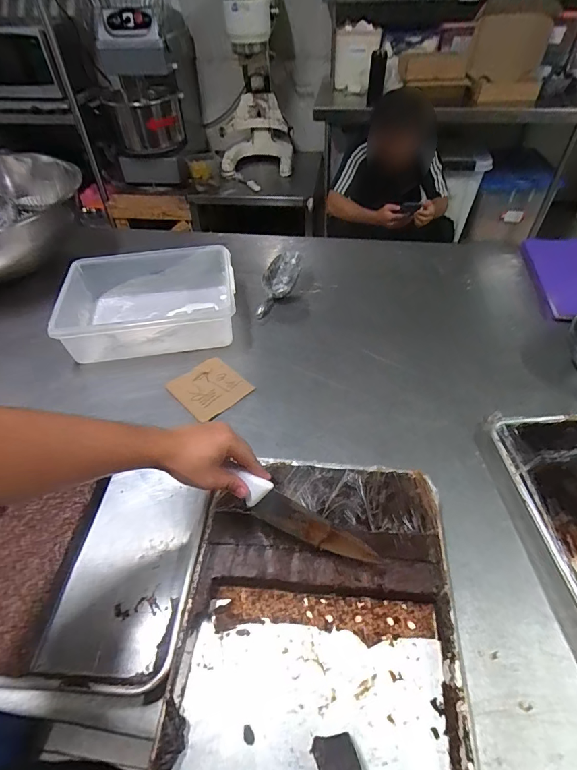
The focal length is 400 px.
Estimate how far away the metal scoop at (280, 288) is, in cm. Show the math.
Edge pixels: (291, 251), (260, 319)
Real span ≈ 18.1 cm
Span in the image = √((291 − 260)² + (319 − 251)²) = 75 px
Depth = focal length × real span ÷ span in the image = 400 × 18.1 ÷ 75 = 96.5 cm
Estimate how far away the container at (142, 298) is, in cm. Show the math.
Edge pixels: (50, 316), (235, 297)
Real span ≈ 40.6 cm
Span in the image = √((235 − 50)² + (316 − 297)²) = 186 px
Depth = focal length × real span ÷ span in the image = 400 × 40.6 ÷ 186 = 87.3 cm
